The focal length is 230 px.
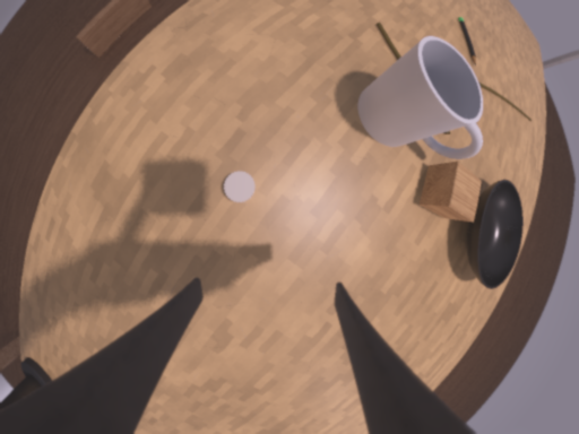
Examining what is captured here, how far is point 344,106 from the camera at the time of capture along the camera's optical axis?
0.18 meters

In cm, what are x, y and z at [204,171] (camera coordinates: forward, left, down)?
(17.0, 6.9, -3.7)

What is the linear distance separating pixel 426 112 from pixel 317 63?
0.12 metres

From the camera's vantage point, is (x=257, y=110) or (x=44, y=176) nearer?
(x=257, y=110)

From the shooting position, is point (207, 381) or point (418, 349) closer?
point (207, 381)

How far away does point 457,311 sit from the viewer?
230 mm

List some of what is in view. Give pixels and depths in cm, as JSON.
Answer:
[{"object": "cap", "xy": [239, 187], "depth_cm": 16.2}, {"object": "bowl", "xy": [495, 234], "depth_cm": 22.4}, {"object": "mug", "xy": [418, 105], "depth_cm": 11.6}, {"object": "pen", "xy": [467, 40], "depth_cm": 19.8}, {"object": "cube", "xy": [451, 191], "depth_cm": 16.1}]

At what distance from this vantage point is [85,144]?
147mm

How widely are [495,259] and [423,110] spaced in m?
0.26

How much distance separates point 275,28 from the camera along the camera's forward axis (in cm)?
16.6

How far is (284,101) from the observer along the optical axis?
175mm

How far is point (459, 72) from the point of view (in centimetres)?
11.4

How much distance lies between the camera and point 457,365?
136.3 cm

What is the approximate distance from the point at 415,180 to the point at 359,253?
0.311 feet

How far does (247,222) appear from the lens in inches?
7.04

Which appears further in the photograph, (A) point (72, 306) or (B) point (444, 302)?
(B) point (444, 302)

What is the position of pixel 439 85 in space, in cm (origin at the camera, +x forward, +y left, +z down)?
(14.0, -12.9, -11.3)

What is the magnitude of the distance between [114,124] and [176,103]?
6.6 cm
